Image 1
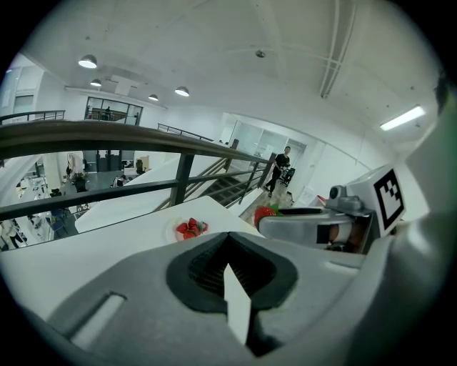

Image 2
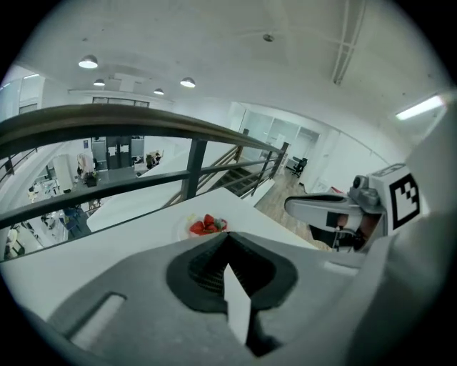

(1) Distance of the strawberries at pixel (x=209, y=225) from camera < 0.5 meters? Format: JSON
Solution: {"value": true}
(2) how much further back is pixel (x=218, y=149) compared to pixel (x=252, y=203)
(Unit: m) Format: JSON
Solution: {"value_m": 1.27}
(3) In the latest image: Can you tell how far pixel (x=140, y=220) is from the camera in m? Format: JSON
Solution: {"value_m": 0.23}
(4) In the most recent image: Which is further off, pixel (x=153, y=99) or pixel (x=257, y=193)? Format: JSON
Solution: {"value": "pixel (x=153, y=99)"}
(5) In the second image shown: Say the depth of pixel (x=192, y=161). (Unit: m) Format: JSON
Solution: {"value_m": 0.46}
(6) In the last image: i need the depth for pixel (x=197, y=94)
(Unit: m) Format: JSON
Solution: {"value_m": 4.12}
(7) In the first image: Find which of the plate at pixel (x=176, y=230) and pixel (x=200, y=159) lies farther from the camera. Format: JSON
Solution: {"value": "pixel (x=200, y=159)"}
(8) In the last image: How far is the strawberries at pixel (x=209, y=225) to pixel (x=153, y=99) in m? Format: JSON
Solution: {"value_m": 7.97}
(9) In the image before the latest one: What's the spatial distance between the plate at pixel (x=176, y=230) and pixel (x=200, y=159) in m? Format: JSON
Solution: {"value_m": 2.75}
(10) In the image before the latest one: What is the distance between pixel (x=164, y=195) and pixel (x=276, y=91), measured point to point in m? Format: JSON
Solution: {"value_m": 4.29}
